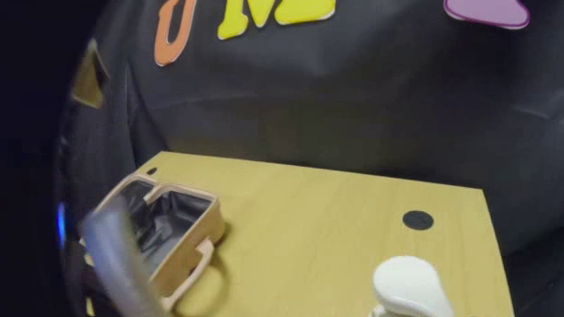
Pixel [314, 152] is how far from the camera (m)? Answer in a sentence.
Answer: The camera is 0.741 meters from pixel [314, 152].
From the viewpoint of this shot, is pixel [401, 19] under 0.42 meters away? Return a boolean.
Answer: False
Is pixel [259, 195] nearer the camera than pixel [208, 237] is? Return a boolean.
Answer: False
How far away from the viewer does pixel [468, 193] sit (m)? Tell me briefly.
Answer: Roughly 0.557 meters.
How long would a straight line from pixel [415, 153] to pixel [259, 195] be (m)? Tell me briefly.
Answer: About 0.363 meters, straight-line.
From the camera, how far is pixel [415, 153] (m)? Answer in a sentence.
Answer: That's 0.632 meters.
From this vantage point, how far off is pixel [438, 103] (m)? Answer in a sentence.
Answer: The depth is 0.566 meters.
